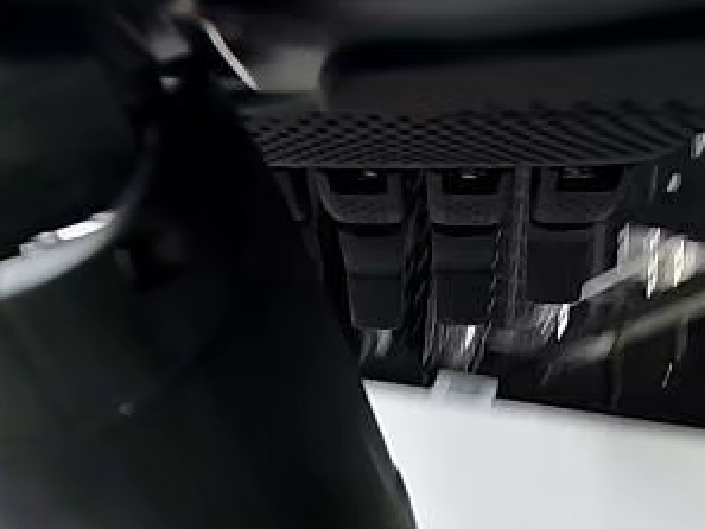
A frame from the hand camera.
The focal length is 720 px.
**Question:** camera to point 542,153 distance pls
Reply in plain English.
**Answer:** From where the picture was taken, point 542,153 is about 82mm away.

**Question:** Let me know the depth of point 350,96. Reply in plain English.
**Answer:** The distance between the camera and point 350,96 comes out to 63mm.

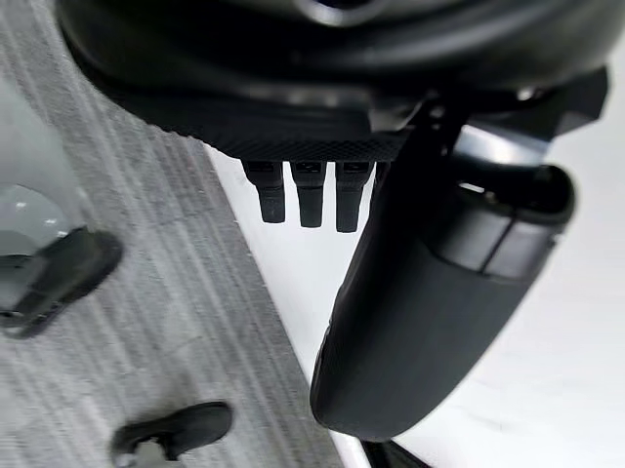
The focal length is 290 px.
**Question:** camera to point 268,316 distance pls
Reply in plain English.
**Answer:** From where the picture was taken, point 268,316 is about 595mm away.

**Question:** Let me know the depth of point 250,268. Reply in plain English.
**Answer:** The distance between the camera and point 250,268 comes out to 587mm.

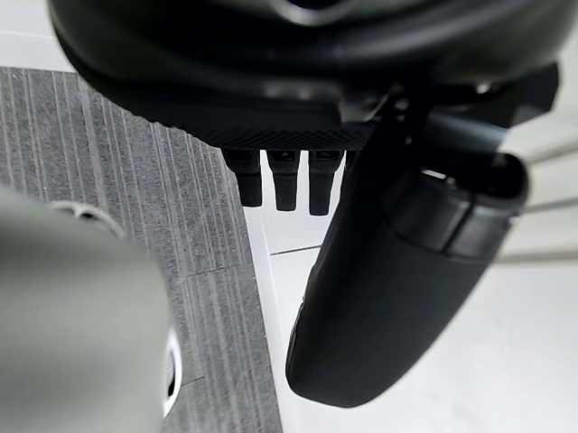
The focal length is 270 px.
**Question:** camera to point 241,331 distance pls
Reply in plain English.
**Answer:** From where the picture was taken, point 241,331 is about 618mm away.

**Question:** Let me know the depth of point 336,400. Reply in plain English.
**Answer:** The distance between the camera and point 336,400 comes out to 73mm.

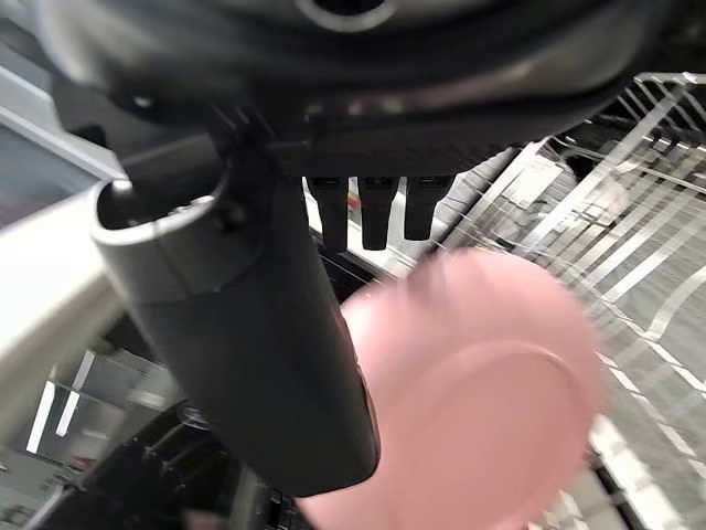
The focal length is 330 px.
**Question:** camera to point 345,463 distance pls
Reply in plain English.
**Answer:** From where the picture was taken, point 345,463 is about 87mm away.

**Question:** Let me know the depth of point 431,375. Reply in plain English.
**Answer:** The distance between the camera and point 431,375 comes out to 148mm.

